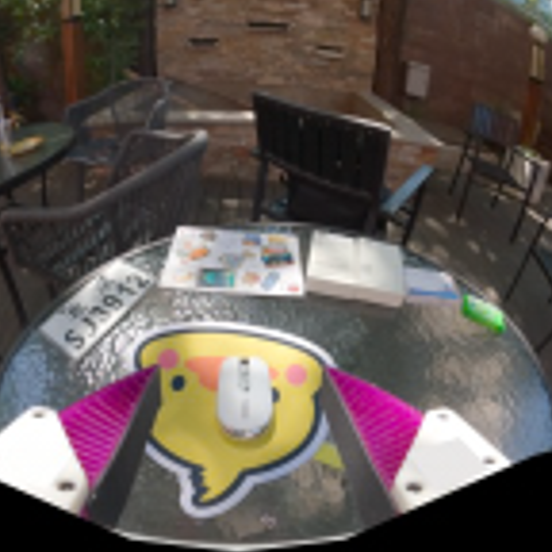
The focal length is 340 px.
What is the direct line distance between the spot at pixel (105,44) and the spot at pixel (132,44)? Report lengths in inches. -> The spot at pixel (105,44) and the spot at pixel (132,44) are 14.4 in apart.
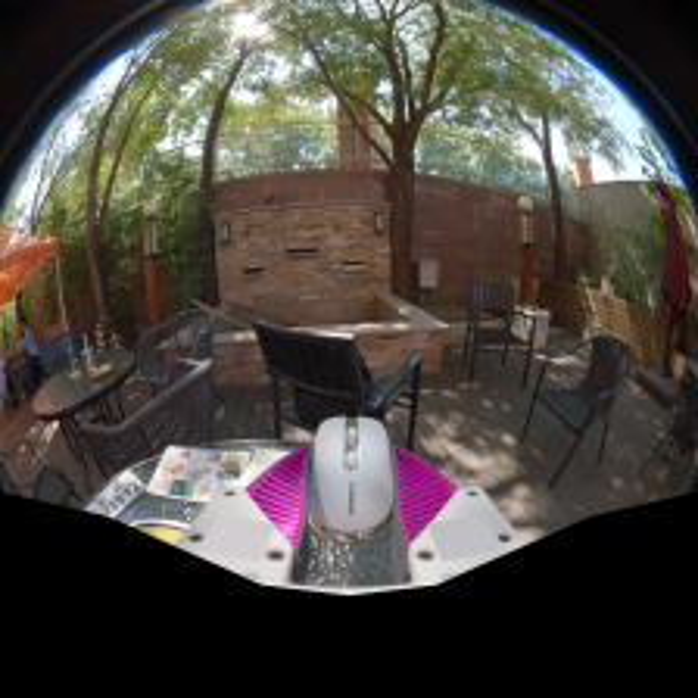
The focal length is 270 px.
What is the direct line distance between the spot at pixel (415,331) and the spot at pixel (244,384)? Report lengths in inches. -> The spot at pixel (415,331) and the spot at pixel (244,384) are 62.0 in apart.
